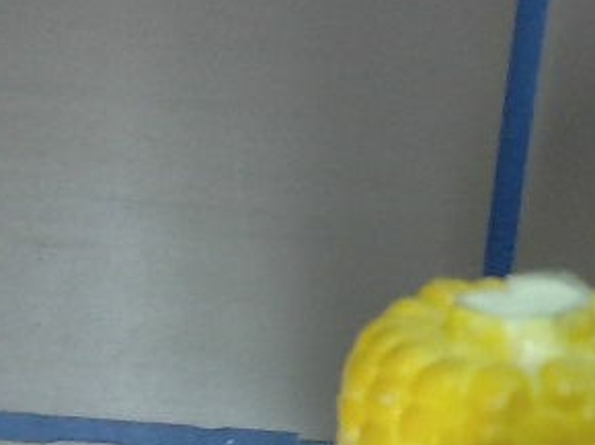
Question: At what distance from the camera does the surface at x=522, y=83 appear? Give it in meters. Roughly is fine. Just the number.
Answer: 0.32

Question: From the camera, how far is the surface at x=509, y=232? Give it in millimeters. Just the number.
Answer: 328

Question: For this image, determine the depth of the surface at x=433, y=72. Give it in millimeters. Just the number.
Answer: 323

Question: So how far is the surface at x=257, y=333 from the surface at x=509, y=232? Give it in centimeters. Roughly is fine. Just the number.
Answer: 10

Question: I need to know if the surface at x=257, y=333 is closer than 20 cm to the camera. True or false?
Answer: false

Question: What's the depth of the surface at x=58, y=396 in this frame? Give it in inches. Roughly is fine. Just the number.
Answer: 14

